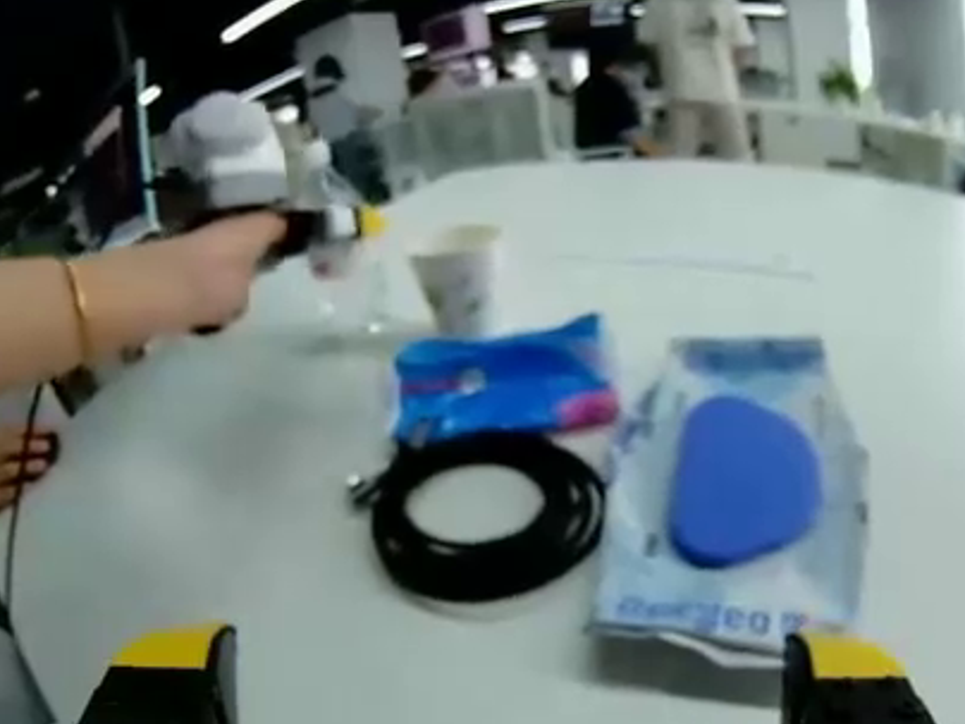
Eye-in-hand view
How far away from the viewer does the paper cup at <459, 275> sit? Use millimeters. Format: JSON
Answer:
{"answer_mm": 340}
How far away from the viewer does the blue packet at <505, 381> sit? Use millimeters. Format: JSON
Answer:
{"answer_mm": 308}
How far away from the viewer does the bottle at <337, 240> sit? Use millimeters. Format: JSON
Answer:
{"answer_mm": 331}
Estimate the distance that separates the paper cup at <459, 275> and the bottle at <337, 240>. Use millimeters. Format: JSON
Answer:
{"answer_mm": 91}
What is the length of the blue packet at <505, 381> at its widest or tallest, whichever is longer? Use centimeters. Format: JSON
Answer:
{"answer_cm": 12.8}
